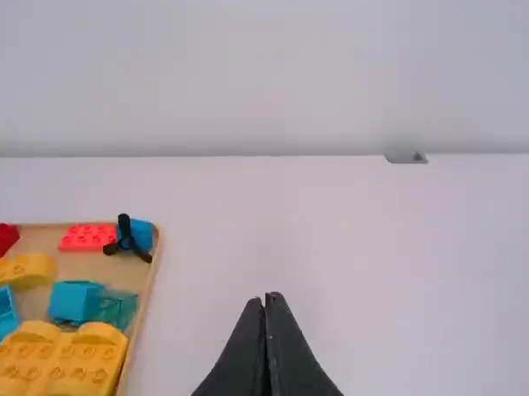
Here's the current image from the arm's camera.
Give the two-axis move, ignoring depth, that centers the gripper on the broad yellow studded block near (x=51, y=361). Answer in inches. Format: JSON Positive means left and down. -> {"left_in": 6.1, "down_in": 5.8}
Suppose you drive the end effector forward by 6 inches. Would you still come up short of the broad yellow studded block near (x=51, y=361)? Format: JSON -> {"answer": false}
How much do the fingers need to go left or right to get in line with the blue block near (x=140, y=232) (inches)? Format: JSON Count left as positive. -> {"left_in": 5.1}
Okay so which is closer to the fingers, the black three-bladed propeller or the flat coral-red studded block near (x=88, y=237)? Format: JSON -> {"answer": "black three-bladed propeller"}
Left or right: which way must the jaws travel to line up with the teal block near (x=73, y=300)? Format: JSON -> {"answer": "left"}
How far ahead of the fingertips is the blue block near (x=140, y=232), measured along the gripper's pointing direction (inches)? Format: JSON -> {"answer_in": 9.1}
